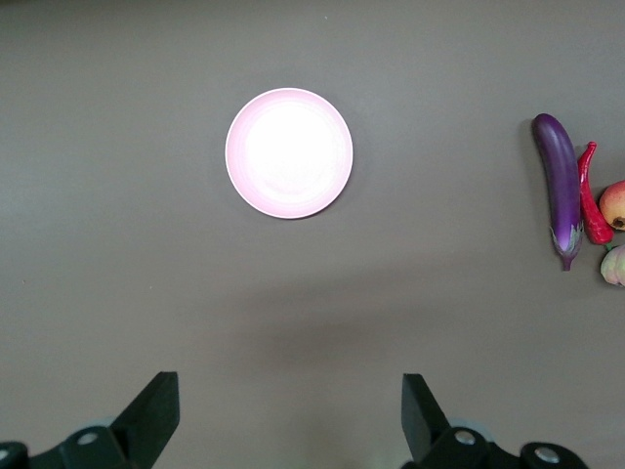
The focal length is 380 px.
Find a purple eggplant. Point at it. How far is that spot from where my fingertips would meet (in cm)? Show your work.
Where the fingertips would meet: pixel (291, 381), depth ≈ 16.4 cm
Purple eggplant: pixel (552, 139), depth ≈ 55.4 cm
Ahead = object depth − fingertip depth = 55.4 − 16.4 = 39.0 cm
Right of the fingertips ≈ 36.0 cm
Down from the fingertips ≈ -20.9 cm
Straight-line distance = √(ahead² + right² + down²) = √(39.0² + 36.0² + (-20.9)²) = 57.0 cm
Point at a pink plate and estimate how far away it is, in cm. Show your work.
Location: (289, 151)
Edges: (289, 88), (289, 218)
Size in pixels = 218 − 88 = 130 px
Real size ≈ 19.9 cm
Depth = focal length × real size / size in pixels = 380 × 19.9 / 130 = 58.2 cm
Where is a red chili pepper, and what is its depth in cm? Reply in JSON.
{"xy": [600, 232], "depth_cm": 57.5}
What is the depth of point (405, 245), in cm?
62.0
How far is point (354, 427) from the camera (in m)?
0.664
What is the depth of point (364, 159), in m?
0.604
